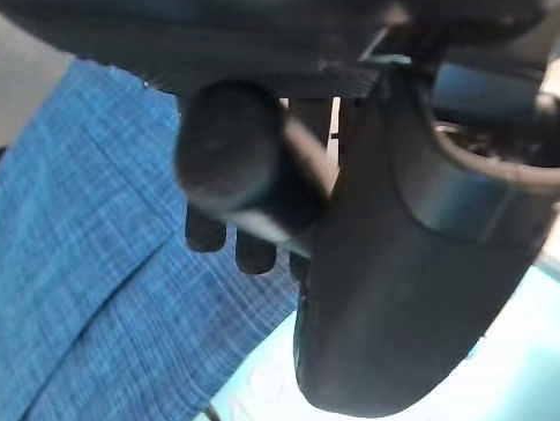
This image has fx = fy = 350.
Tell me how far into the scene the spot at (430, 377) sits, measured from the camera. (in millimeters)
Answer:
75mm
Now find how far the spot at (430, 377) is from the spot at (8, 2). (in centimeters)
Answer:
10cm
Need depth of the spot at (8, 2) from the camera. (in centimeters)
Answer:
5cm
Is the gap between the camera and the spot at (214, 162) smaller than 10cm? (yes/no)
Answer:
yes
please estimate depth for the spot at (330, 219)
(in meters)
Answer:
0.07m
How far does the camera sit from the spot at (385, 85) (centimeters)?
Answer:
6cm
